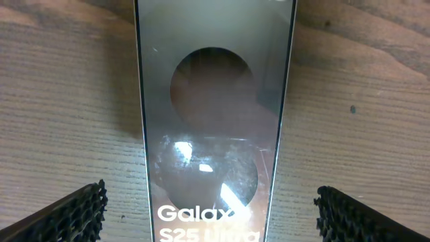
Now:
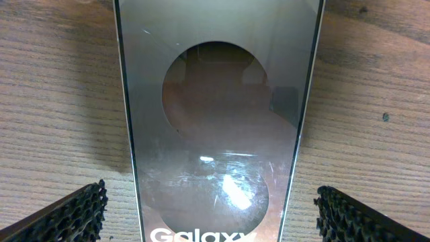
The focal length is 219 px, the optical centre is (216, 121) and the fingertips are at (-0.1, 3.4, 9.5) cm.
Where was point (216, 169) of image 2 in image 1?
[213, 152]
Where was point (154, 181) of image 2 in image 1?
[162, 162]
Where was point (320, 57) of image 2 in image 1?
[296, 60]
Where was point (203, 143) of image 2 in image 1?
[202, 130]
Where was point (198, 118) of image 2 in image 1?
[199, 109]
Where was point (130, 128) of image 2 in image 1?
[144, 116]
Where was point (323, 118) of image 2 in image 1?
[301, 110]
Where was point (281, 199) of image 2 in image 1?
[268, 178]
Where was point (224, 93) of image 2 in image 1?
[219, 88]
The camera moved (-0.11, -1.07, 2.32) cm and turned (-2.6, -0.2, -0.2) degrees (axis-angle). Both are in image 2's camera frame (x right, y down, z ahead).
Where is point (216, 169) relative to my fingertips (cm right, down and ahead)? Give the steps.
In image 1: (213, 152)
Lens distortion: small
Corrected for the turn = (213, 152) rotated by (2.6, 0.2, 0.2) degrees = (214, 142)
Shift in y = 142 - 169 = -27 px
Pixels from centre = 142 - 121 = 21 px
Depth = (focal length * move down - pixels from centre * move ahead) / shift = (219 * (-1.07) - 21 * 2.32) / (-27) = (-234.33 - 48.72) / (-27) = -283.05 / (-27) = 10.5 cm
Right of the camera = (x - centre x) * depth / focal length = (216 - 216) * 10.5 / 219 = 0.0 cm
Down from the camera = (y - centre y) * depth / focal length = (169 - 121) * 10.5 / 219 = 2.3 cm
Offset = (right, down, depth) - fingertips = (0.0, 2.3, 10.5) - (-0.1, 3.4, 9.5) = (0.1, -1.1, 1.0) cm
Between the fingers? maybe
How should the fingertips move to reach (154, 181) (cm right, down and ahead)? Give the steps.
In image 1: (162, 162)
Lens distortion: small
Corrected for the turn = (162, 162) rotated by (2.6, 0.2, 0.2) degrees = (163, 152)
Shift in y = 152 - 181 = -29 px
Pixels from centre = 152 - 121 = 31 px
Depth = (focal length * move down - pixels from centre * move ahead) / shift = (219 * (-1.07) - 31 * 2.32) / (-29) = (-234.33 - 71.92) / (-29) = -306.25 / (-29) = 10.6 cm
Right of the camera = (x - centre x) * depth / focal length = (154 - 216) * 10.6 / 219 = -3.0 cm
Down from the camera = (y - centre y) * depth / focal length = (181 - 121) * 10.6 / 219 = 2.9 cm
Offset = (right, down, depth) - fingertips = (-3.0, 2.9, 10.6) - (-0.1, 3.4, 9.5) = (-2.9, -0.5, 1.1) cm
Between the fingers? maybe
